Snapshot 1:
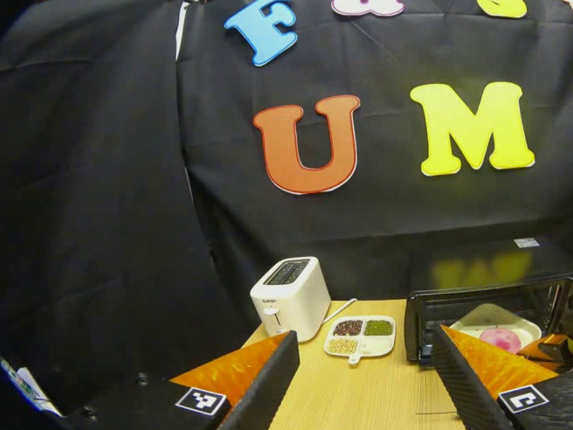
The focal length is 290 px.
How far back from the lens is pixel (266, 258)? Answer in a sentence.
The estimated depth of pixel (266, 258) from the camera is 82.3 cm.
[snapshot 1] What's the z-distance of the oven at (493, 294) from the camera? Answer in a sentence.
Along the camera's viewing axis, the oven at (493, 294) is 30.6 cm out.
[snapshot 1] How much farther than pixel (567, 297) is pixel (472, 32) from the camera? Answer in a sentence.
Relative to pixel (567, 297), pixel (472, 32) is further back by 25.5 cm.
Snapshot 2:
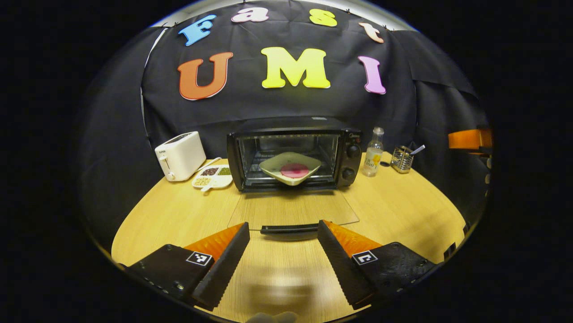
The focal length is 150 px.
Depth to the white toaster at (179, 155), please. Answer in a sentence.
The z-distance from the camera to the white toaster at (179, 155) is 38.1 cm.
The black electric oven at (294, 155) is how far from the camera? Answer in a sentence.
In camera coordinates, the black electric oven at (294, 155) has a depth of 43.6 cm.
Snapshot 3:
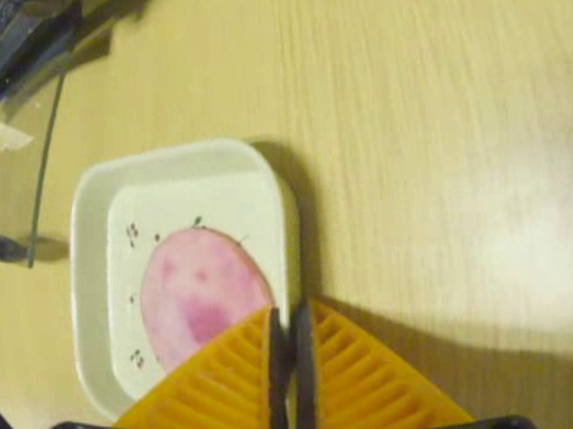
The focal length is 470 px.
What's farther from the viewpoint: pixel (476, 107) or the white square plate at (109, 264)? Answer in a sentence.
In terms of distance to the camera, between pixel (476, 107) and the white square plate at (109, 264) the larger belongs to the white square plate at (109, 264).
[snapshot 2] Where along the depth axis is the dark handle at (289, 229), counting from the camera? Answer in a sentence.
The range from the camera to the dark handle at (289, 229) is 23.0 cm.
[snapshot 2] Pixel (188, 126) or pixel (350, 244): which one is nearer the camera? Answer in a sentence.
The nearer to the camera, of pixel (188, 126) and pixel (350, 244), is pixel (350, 244).
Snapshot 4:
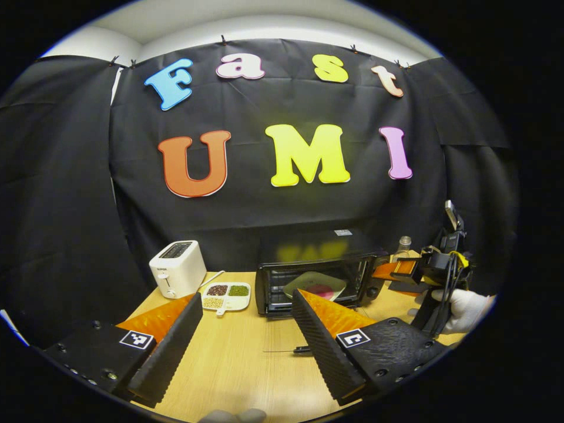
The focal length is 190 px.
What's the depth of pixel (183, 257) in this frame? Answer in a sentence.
The camera is separated from pixel (183, 257) by 45.9 cm.
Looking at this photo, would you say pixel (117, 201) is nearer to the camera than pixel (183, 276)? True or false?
false
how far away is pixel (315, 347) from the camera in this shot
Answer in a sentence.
Pixel (315, 347) sits 8.2 cm from the camera.
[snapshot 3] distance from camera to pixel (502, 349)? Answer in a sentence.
The z-distance from the camera to pixel (502, 349) is 12.1 cm.
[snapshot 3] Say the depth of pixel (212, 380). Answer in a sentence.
The picture puts pixel (212, 380) at a depth of 10.9 cm.
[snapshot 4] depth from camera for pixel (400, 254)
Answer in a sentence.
The z-distance from the camera to pixel (400, 254) is 47.1 cm.
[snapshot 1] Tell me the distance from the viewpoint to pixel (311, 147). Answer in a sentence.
Looking through the camera, pixel (311, 147) is about 72.3 cm away.
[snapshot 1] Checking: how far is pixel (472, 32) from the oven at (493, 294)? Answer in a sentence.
A string stretched from pixel (472, 32) to the oven at (493, 294) would measure 79.8 cm.
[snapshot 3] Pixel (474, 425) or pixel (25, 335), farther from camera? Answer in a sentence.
Of pixel (474, 425) and pixel (25, 335), the one farther from the camera is pixel (25, 335).
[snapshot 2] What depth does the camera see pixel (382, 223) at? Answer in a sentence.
Looking through the camera, pixel (382, 223) is about 24.5 cm away.
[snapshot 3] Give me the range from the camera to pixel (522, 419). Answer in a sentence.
The z-distance from the camera to pixel (522, 419) is 7.3 cm.
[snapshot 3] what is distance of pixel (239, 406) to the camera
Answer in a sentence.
The estimated depth of pixel (239, 406) from the camera is 9.9 cm.
